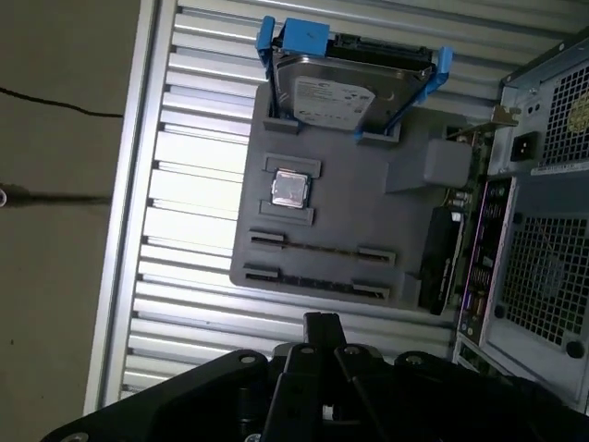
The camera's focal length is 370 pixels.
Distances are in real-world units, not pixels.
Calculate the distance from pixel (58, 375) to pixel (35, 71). 1.001 m
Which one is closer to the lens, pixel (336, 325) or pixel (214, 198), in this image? Pixel (336, 325)
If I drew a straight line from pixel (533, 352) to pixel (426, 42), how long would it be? 0.302 m
